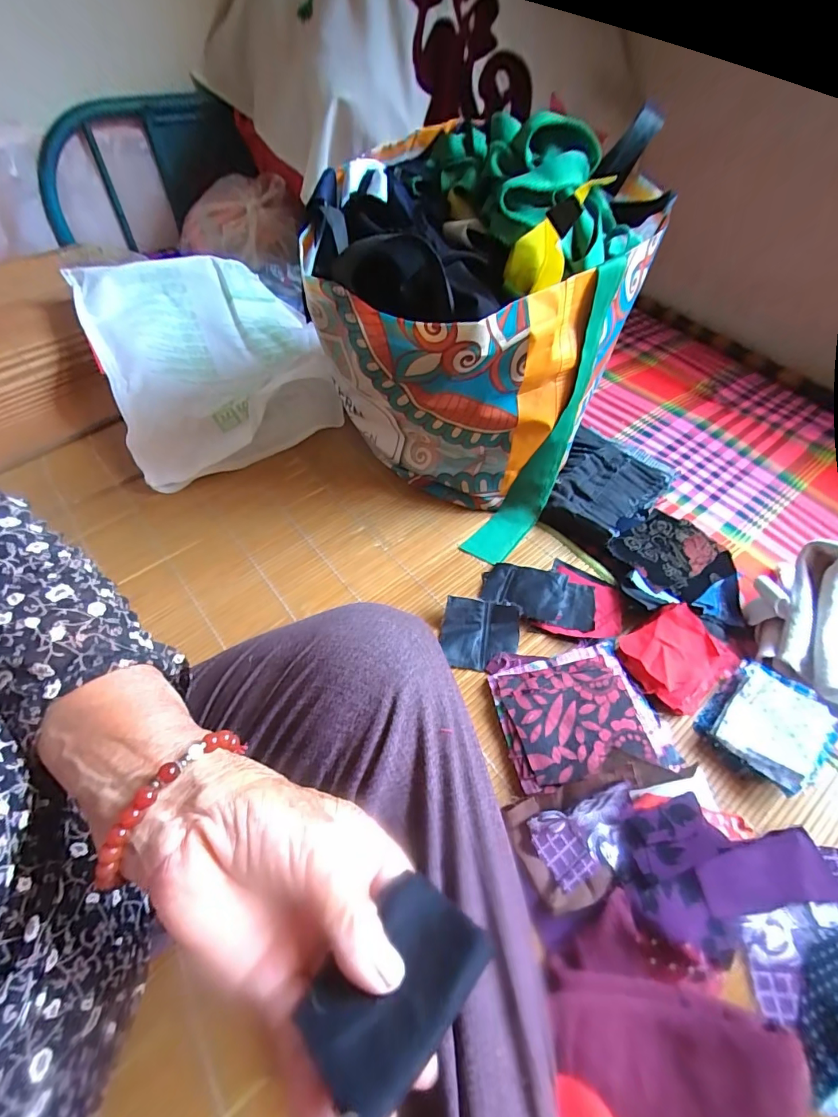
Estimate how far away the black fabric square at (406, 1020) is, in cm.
16.7
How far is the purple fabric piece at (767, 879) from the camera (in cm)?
32.1
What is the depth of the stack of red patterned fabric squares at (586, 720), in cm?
38.6
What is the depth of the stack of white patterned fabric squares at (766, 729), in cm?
37.2
